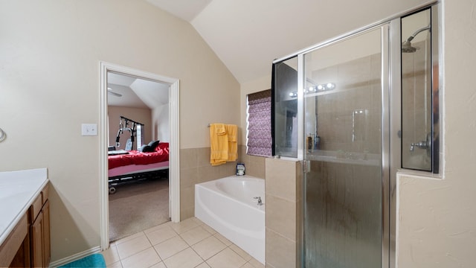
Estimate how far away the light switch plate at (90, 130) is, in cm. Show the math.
Opposite edges: (81, 129), (97, 129)
True size ≈ 16.0 cm
Apparent size = 97 - 81 = 16 px
Focal length ≈ 170 px
Depth = focal length * true size / apparent size = 170 * 16.0 / 16 = 170.0 cm
